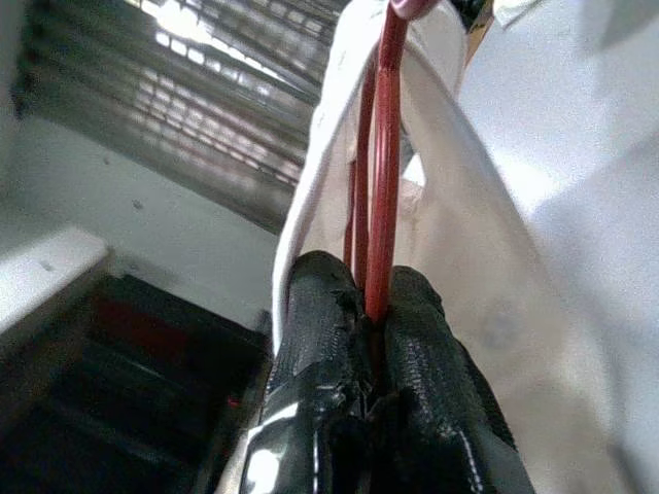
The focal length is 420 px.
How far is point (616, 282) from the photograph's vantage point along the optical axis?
191 millimetres

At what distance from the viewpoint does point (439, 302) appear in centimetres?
8.2

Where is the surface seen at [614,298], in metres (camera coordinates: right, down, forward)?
(0.125, 0.026, 0.187)

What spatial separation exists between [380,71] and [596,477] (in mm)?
170

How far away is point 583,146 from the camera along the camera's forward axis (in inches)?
10.64

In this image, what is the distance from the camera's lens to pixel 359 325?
0.218 feet

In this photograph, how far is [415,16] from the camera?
71 mm

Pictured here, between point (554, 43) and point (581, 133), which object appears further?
point (554, 43)

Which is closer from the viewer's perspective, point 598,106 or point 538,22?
point 598,106

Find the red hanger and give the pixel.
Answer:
(383, 185)

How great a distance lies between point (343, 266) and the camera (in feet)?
0.292

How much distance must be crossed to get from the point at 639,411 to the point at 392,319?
0.142 meters

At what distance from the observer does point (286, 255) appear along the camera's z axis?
0.094 metres

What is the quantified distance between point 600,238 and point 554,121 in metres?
0.143

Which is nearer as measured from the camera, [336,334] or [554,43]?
[336,334]

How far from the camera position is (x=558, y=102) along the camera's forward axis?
32.6cm

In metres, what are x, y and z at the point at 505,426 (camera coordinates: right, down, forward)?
(0.025, 0.028, 0.062)

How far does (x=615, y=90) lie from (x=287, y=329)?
296 mm
